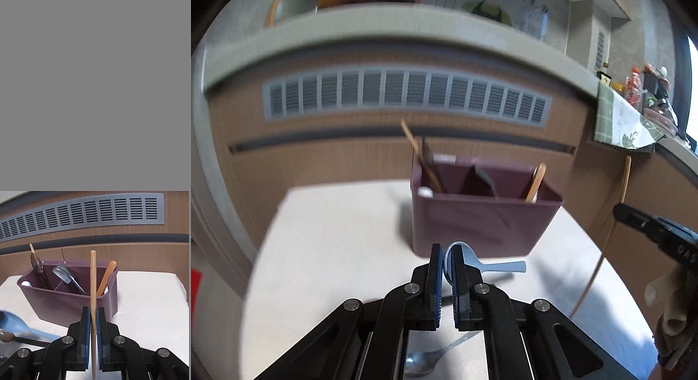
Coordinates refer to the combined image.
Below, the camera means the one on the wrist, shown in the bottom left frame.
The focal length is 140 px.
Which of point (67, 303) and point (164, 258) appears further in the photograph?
point (164, 258)

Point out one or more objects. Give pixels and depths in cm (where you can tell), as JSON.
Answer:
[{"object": "dark spoon", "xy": [38, 262], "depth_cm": 29.2}, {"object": "wooden spoon", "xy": [107, 277], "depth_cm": 24.4}, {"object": "wooden chopstick", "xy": [93, 284]}, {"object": "dark-handled spoon", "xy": [9, 336], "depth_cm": 26.8}, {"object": "utensil box", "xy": [66, 302], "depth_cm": 23.1}, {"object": "blue spoon", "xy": [19, 325]}]

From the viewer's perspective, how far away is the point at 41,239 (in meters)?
0.401

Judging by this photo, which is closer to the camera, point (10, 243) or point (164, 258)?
point (164, 258)

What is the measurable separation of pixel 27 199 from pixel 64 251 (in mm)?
198

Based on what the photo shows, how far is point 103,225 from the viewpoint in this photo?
34.5cm

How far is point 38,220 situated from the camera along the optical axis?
1.195ft

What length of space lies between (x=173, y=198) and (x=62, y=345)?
14.63 inches

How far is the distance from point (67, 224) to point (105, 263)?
0.588 feet

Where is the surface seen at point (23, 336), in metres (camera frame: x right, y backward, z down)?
(-0.158, -0.280, 0.116)

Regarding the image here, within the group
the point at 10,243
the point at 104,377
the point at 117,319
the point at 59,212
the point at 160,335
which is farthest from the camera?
the point at 10,243

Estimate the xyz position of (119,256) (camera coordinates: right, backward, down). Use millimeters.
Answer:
(71, -391, -80)

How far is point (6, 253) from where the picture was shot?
475 millimetres

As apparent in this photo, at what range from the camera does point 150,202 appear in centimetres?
28.4

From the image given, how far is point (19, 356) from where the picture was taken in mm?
63

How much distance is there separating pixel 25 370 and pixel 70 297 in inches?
6.49

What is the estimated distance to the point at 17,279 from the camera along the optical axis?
1.579ft

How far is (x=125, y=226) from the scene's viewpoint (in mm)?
336
